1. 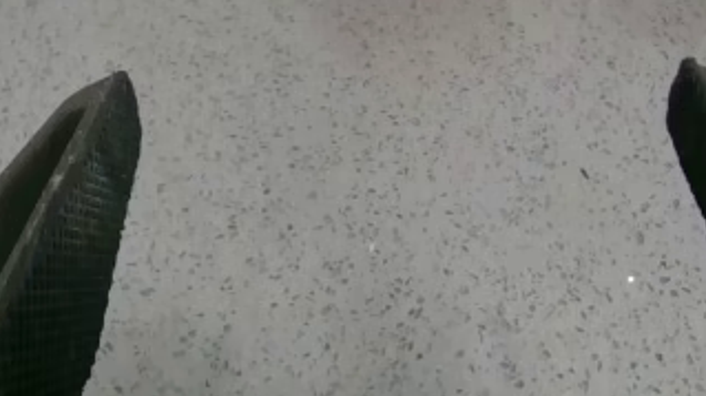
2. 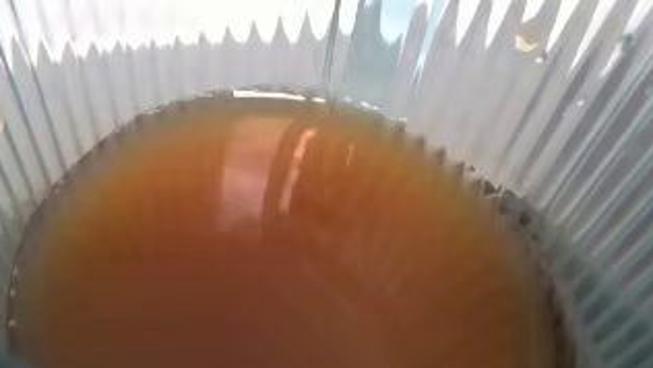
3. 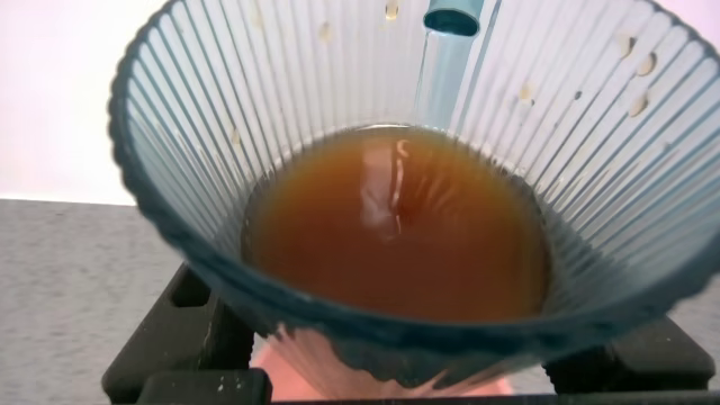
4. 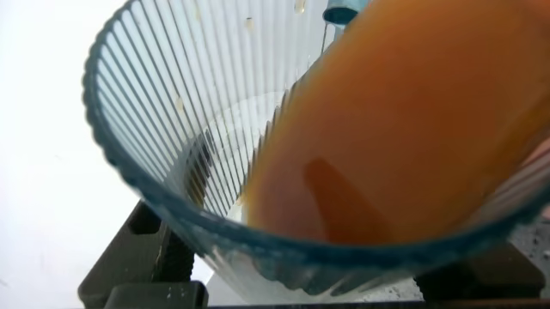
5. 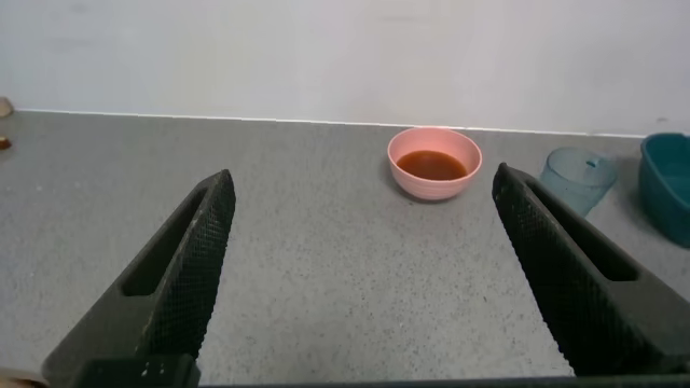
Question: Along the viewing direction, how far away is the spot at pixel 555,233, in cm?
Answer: 8.9 cm.

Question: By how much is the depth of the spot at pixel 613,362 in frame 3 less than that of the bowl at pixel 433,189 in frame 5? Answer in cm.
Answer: 45.9 cm.

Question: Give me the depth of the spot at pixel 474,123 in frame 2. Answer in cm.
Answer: 14.4 cm.

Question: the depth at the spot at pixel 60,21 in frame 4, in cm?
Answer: 26.5 cm.

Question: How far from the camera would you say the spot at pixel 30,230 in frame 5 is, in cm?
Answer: 57.9 cm.

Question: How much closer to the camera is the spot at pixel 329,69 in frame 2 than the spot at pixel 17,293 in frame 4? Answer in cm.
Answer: 25.9 cm.

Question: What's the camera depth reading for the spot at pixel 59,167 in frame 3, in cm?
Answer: 34.8 cm.

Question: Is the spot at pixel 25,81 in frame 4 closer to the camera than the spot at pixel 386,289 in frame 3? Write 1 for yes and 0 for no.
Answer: 0

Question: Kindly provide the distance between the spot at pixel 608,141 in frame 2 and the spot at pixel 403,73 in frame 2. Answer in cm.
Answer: 4.2 cm.

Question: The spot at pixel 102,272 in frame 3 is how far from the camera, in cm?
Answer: 33.1 cm.

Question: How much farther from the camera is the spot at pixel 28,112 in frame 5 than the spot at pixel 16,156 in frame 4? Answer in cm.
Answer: 54.5 cm.

